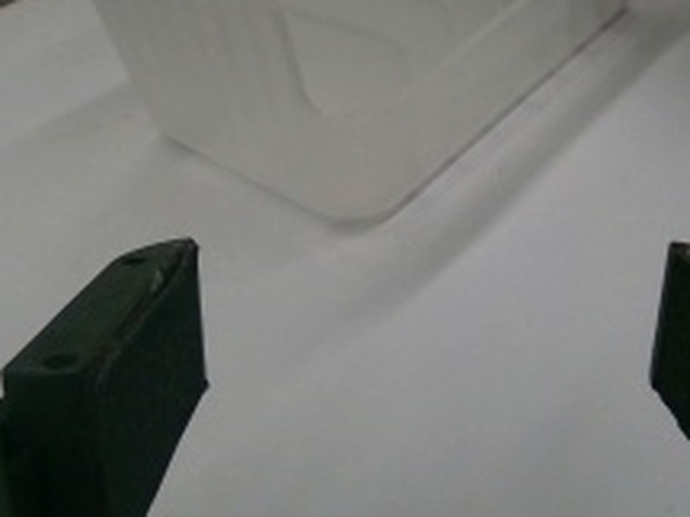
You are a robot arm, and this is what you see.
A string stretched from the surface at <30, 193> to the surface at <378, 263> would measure 155 mm.
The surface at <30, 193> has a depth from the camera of 291 mm.
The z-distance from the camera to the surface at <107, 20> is 262 mm.
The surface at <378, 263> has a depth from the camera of 236 mm.
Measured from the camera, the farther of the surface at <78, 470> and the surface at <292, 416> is the surface at <292, 416>.
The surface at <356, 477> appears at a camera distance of 181 mm.
